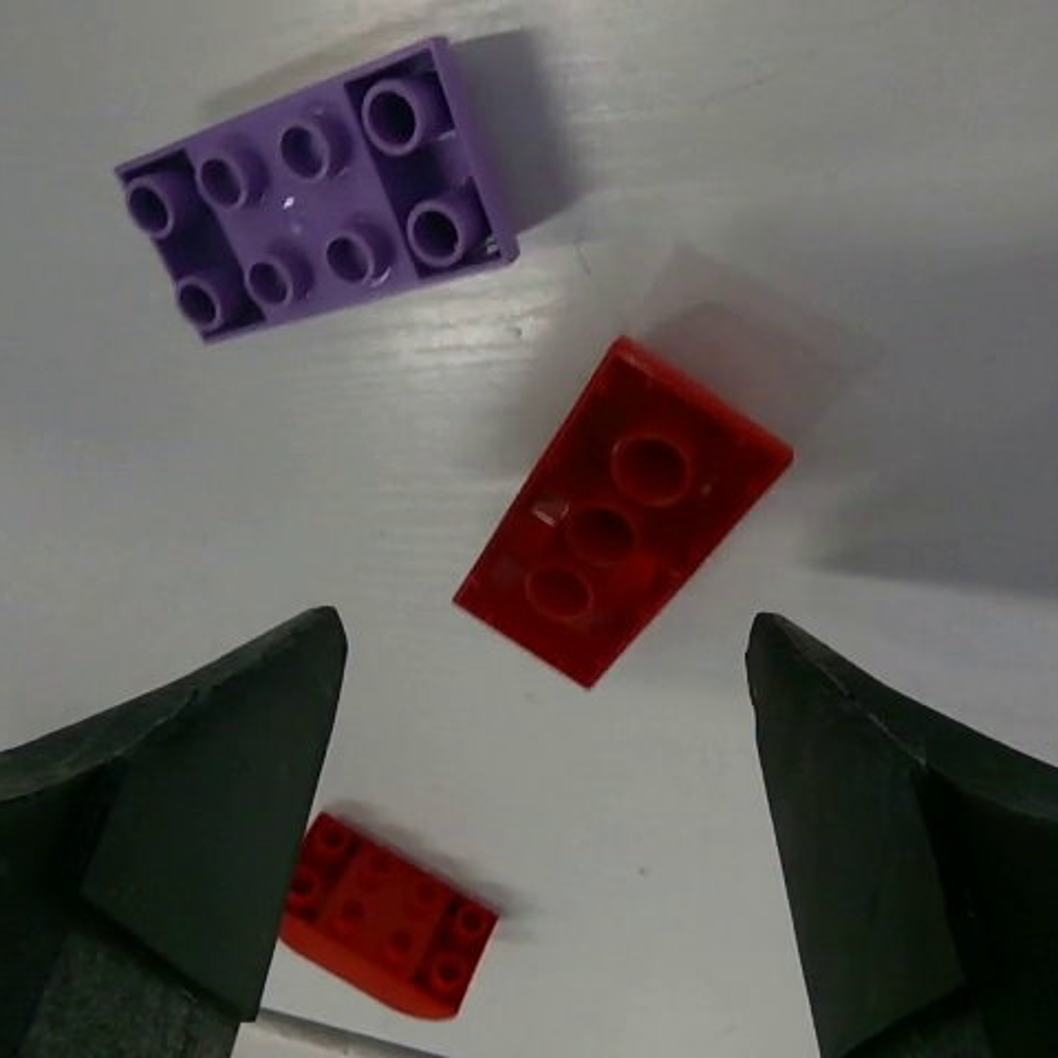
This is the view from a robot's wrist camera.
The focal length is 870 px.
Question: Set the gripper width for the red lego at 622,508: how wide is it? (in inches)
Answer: Around 1.3 inches, I'd say.

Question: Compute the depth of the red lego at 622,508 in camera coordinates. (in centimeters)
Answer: The depth is 14.2 centimeters.

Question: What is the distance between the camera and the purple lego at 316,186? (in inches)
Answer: I'd say 5.2 inches.

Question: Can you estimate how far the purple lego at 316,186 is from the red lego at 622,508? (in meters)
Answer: Around 0.069 meters.

